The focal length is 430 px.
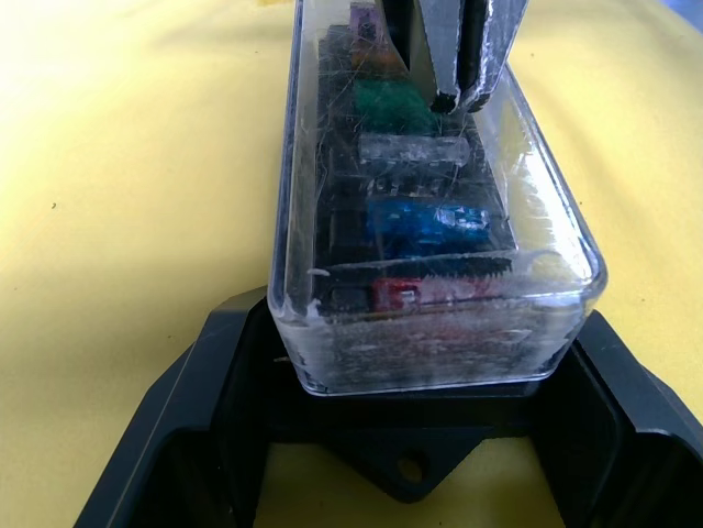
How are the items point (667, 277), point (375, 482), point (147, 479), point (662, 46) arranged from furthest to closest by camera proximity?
point (662, 46) → point (667, 277) → point (375, 482) → point (147, 479)

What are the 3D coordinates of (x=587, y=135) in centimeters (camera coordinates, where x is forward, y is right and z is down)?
(14.1, 7.7, -4.0)

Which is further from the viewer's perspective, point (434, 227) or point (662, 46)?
point (662, 46)

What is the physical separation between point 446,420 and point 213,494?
38mm

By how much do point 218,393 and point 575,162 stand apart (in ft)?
0.41

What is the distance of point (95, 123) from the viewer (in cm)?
14.5

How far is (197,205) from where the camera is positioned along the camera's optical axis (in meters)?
0.12

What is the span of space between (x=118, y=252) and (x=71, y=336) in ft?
0.08

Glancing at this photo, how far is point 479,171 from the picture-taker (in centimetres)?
7.2

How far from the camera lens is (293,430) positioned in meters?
0.07

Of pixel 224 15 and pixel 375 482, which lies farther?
pixel 224 15

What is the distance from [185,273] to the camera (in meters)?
0.11

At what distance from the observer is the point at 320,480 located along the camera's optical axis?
8.0 centimetres

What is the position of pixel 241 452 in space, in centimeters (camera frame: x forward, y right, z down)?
(6.4, -1.6, 2.9)

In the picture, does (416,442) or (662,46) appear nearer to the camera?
(416,442)

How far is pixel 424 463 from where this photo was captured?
7.2 centimetres

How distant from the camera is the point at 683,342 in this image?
0.10 meters

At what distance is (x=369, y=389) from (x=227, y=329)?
0.02 meters

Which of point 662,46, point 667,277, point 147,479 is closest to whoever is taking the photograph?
point 147,479

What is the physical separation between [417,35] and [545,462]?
0.08 metres

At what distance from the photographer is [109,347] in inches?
3.70

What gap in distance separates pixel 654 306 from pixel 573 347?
4.8 cm

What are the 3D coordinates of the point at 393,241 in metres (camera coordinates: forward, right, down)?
(0.063, 0.006, -0.003)
